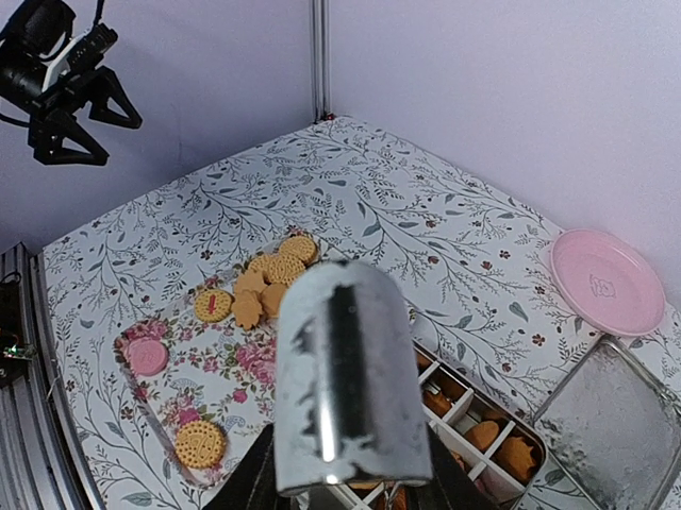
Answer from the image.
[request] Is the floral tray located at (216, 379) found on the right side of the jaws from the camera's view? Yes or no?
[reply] no
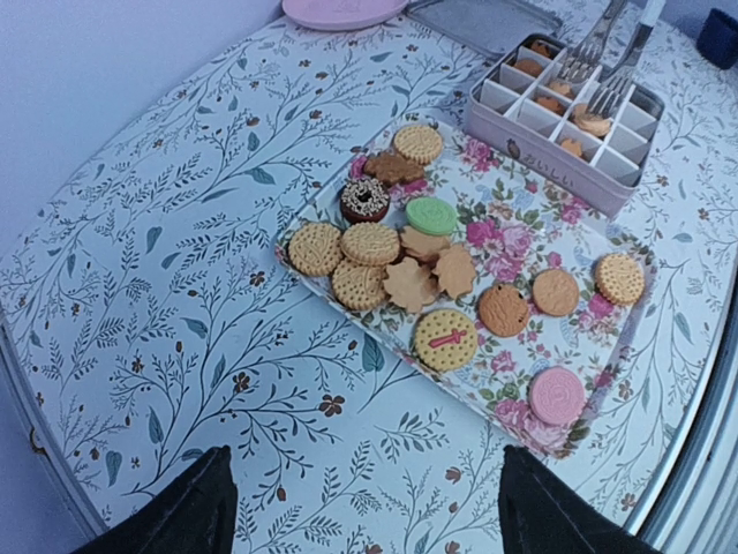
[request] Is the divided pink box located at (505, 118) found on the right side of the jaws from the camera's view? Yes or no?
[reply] yes
